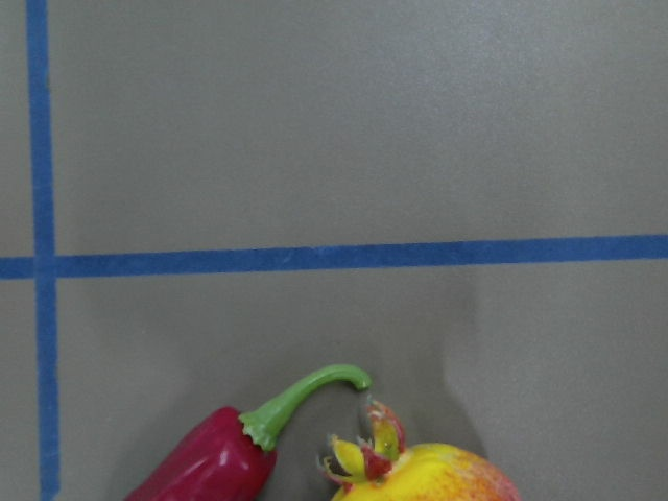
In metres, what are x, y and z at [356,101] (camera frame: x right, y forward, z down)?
(0.009, 0.204, -0.062)

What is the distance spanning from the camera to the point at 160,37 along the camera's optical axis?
0.21 metres

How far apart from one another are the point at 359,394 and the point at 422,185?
0.09 meters

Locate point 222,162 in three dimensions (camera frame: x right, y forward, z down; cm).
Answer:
(-4.8, 20.9, -3.7)

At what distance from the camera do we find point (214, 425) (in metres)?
0.18

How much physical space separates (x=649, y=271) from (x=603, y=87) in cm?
7.8

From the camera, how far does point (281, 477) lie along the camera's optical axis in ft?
0.68

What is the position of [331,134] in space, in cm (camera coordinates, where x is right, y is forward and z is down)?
(-0.1, 20.5, -4.9)

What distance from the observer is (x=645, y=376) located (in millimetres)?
195

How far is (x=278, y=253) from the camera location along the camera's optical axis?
0.21 metres

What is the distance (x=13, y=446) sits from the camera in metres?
0.22

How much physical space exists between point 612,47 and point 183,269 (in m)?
0.20

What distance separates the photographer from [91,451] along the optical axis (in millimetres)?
214

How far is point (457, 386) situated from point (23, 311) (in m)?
0.19

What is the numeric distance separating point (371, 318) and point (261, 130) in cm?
9.3

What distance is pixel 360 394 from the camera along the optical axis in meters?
0.20

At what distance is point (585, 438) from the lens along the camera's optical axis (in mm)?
197
